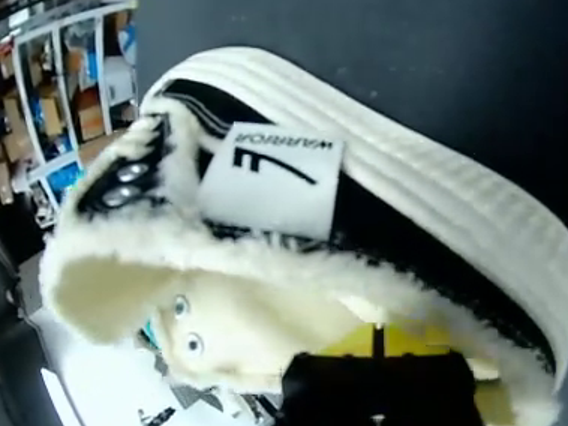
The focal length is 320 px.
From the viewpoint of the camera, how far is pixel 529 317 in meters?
0.051

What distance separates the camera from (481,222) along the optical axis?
6.2 cm

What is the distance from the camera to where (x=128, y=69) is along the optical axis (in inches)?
78.78

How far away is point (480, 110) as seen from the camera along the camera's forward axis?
0.235 ft

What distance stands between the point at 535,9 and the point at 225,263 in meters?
0.096

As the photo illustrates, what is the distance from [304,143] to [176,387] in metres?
3.399

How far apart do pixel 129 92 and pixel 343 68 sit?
8.416 feet

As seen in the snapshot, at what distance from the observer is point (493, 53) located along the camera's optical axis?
61 millimetres

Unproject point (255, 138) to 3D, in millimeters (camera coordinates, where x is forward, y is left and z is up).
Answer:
(92, 9, 22)

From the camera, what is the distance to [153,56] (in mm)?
310

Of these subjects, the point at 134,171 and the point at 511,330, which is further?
the point at 134,171

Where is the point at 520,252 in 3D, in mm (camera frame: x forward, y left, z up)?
(56, -53, -10)

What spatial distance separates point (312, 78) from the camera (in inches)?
4.67

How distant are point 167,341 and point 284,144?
0.105 metres

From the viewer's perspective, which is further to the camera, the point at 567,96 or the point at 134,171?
the point at 134,171

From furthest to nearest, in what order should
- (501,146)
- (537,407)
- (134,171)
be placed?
(134,171)
(501,146)
(537,407)

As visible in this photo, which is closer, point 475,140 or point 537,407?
point 537,407

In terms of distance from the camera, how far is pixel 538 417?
4.8cm

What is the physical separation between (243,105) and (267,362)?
0.099 metres

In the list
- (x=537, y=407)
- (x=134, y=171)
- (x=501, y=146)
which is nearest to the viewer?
(x=537, y=407)

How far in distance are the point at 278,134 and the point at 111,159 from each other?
0.068 m

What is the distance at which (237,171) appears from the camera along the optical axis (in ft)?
0.284

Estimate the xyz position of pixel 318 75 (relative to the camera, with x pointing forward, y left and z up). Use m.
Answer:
(0.118, -0.012, 0.055)
